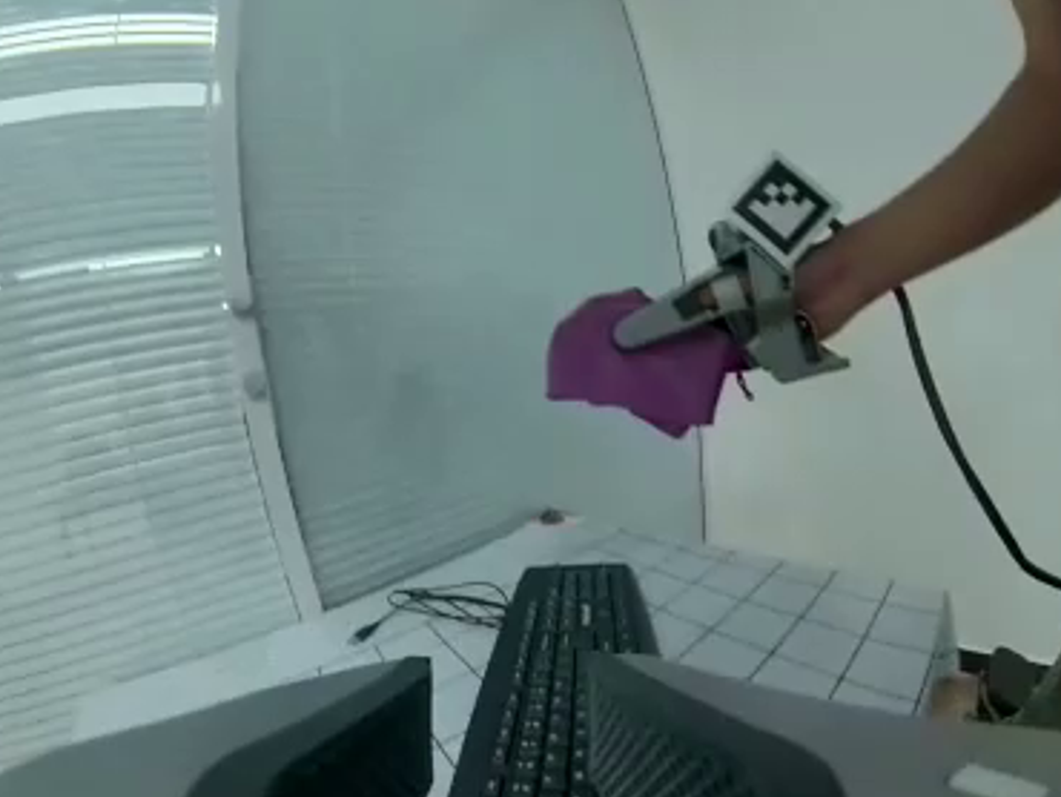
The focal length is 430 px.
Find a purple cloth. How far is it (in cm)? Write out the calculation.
Position in the image: (669, 382)
Endpoints: (553, 332), (721, 383)
Apparent size = √((721 - 553)² + (383 - 332)²) = 176 px
Physical size ≈ 14.8 cm
Distance = focal length · physical size / apparent size = 430 · 14.8 / 176 = 36.2 cm
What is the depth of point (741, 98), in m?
0.922
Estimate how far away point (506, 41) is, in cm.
73.8
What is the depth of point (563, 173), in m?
0.852
